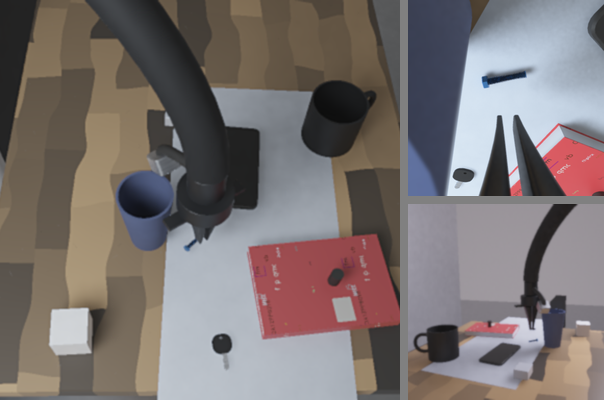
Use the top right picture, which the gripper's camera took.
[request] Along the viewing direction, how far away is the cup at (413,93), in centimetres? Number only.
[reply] 1.1
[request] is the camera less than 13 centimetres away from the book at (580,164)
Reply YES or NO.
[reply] NO
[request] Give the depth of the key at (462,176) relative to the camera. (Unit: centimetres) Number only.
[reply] 20.3
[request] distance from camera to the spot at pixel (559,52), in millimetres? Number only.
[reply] 122
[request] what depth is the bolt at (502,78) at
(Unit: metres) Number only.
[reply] 0.124
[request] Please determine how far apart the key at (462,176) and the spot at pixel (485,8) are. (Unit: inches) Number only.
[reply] 7.6
